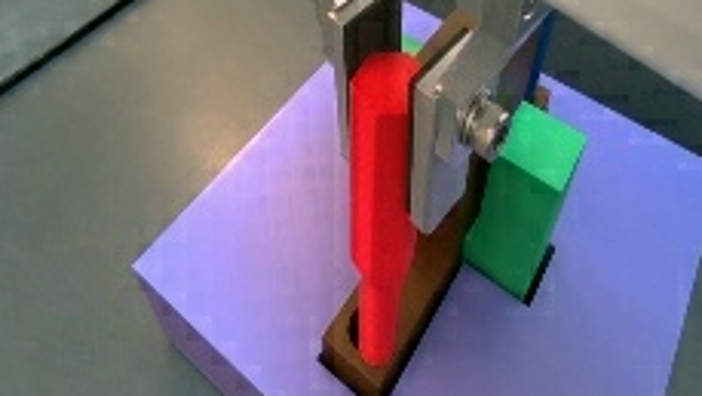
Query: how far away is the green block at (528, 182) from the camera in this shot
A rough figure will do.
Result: It's roughly 19 cm from the lens.
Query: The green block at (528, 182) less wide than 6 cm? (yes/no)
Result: yes
